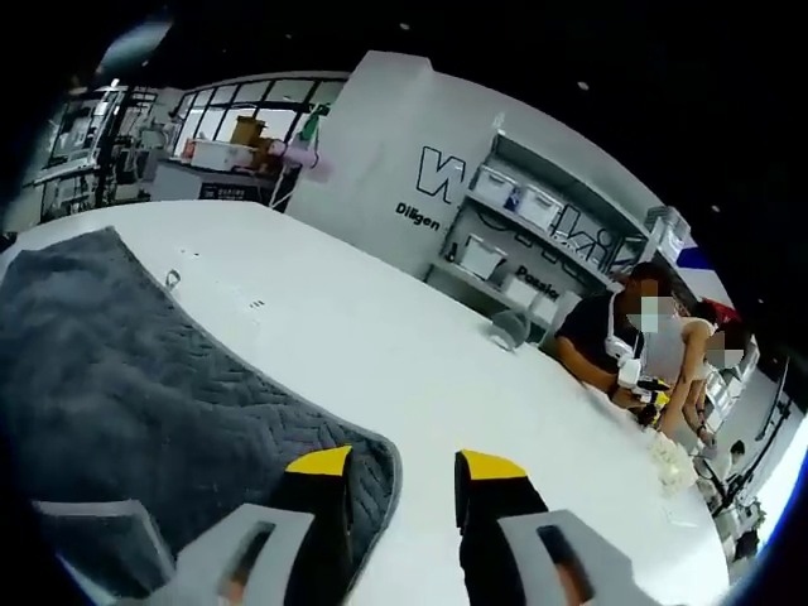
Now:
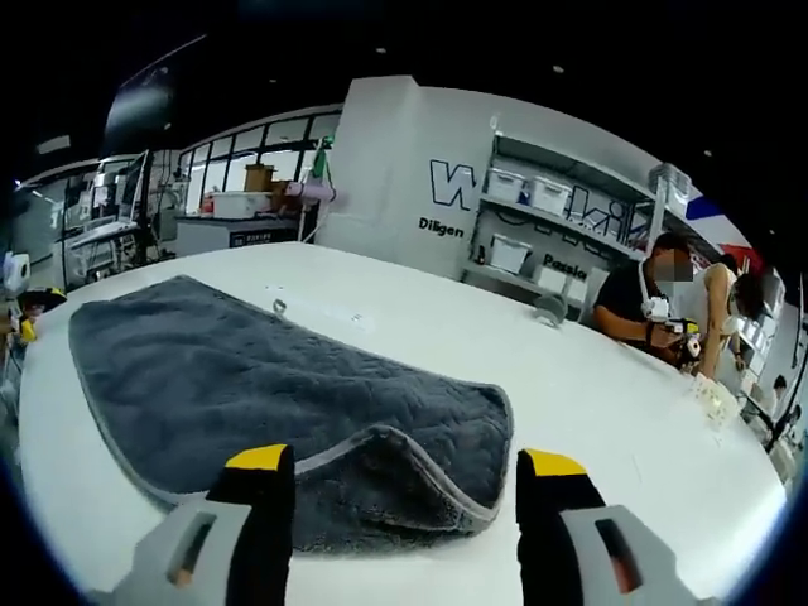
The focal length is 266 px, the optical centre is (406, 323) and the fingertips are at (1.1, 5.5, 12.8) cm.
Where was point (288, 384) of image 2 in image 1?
[121, 390]
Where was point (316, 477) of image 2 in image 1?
[130, 522]
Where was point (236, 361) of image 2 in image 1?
[93, 348]
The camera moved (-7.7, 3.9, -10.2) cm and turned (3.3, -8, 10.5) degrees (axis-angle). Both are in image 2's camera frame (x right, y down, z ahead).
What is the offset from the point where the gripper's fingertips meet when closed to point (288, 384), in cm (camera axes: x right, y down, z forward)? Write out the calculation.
Match in image 1: (121, 390)
Lens distortion: too large to triangulate
Estimated depth ≈ 24.4 cm
Right of the camera ≈ -11.9 cm
Down from the camera ≈ 6.1 cm
From the fingertips = (right, down, depth) - fingertips = (-11.9, 6.1, 24.4) - (1.1, 5.5, 12.8) = (-13.0, 0.6, 11.6) cm
Would closing now pinch that exact spot? no
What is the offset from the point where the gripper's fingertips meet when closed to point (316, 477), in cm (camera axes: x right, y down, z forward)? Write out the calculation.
Match in image 1: (130, 522)
Lens distortion: too large to triangulate
Estimated depth ≈ 15.4 cm
Right of the camera ≈ -6.3 cm
Down from the camera ≈ 10.7 cm
From the fingertips = (right, down, depth) - fingertips = (-6.3, 10.7, 15.4) - (1.1, 5.5, 12.8) = (-7.4, 5.2, 2.6) cm
Would closing now pinch that exact spot? no
